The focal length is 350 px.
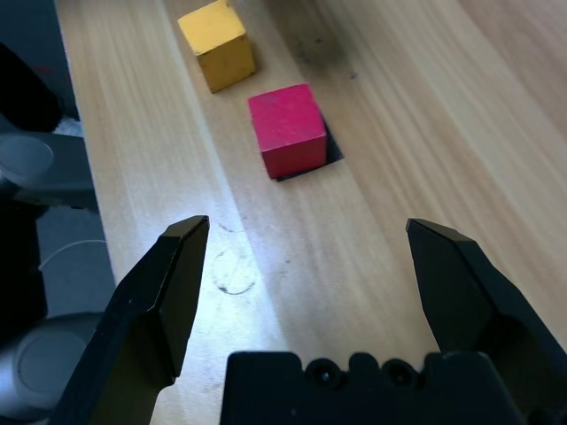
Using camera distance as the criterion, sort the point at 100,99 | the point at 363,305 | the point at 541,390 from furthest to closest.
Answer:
the point at 100,99, the point at 363,305, the point at 541,390

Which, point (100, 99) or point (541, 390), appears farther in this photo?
point (100, 99)

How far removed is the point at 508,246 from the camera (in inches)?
8.30

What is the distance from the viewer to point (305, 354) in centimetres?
20.3

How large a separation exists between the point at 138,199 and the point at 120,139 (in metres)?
0.056

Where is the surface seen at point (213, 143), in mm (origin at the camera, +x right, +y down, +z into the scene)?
(-49, -51, 261)

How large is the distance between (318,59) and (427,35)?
0.087 metres

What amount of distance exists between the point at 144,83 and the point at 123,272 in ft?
0.512

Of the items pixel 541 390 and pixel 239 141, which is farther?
pixel 239 141

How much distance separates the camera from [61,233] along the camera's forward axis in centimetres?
108.3

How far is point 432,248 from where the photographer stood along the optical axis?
0.111 meters

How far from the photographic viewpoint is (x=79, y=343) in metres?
0.352

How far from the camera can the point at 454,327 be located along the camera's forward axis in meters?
0.095

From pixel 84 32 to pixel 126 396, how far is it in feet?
1.132

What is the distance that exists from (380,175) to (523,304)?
0.544 ft

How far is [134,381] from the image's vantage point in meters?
0.074

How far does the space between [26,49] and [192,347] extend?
58.11 inches

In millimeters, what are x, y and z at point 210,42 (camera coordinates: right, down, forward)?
(-47, -117, 239)

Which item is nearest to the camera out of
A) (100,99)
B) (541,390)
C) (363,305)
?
(541,390)

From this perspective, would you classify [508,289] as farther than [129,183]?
No

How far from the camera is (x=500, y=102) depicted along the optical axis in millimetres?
244

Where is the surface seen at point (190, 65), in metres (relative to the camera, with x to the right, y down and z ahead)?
(-0.072, -0.122, 0.288)

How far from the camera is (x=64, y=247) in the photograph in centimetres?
105.7
